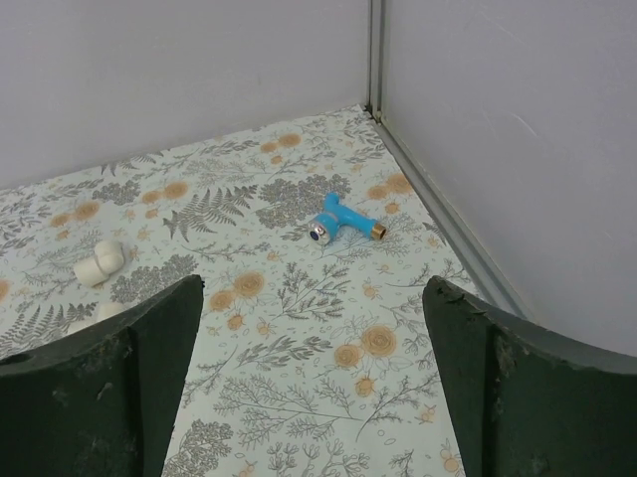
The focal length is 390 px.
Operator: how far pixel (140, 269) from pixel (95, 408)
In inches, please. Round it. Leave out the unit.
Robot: 20
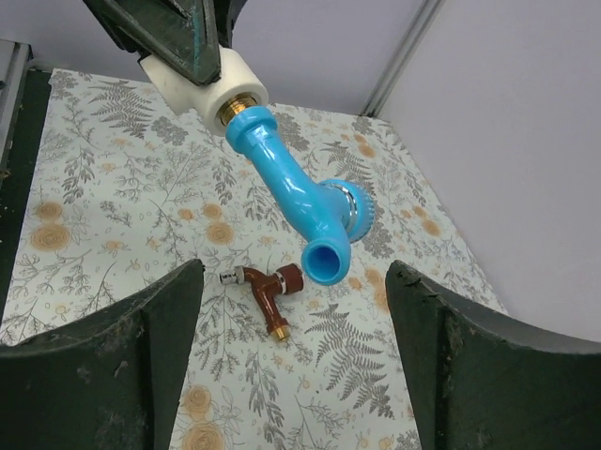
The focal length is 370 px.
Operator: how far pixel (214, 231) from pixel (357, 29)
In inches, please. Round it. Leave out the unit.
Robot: 22
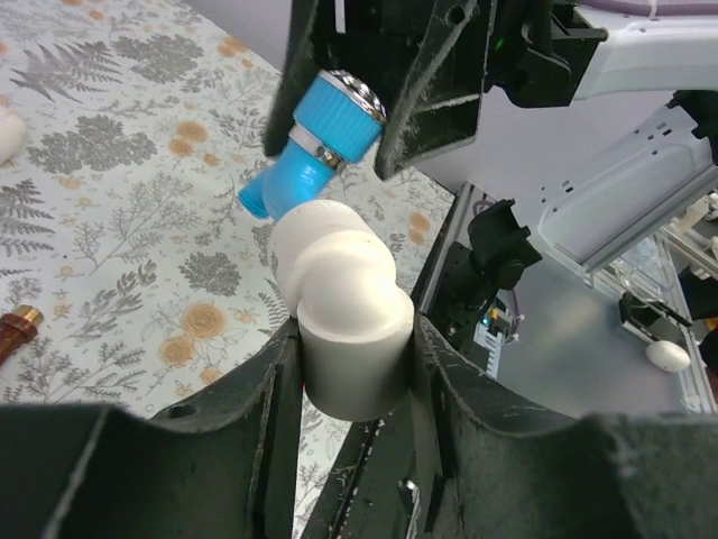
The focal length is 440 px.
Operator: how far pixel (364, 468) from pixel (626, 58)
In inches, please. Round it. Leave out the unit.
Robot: 16
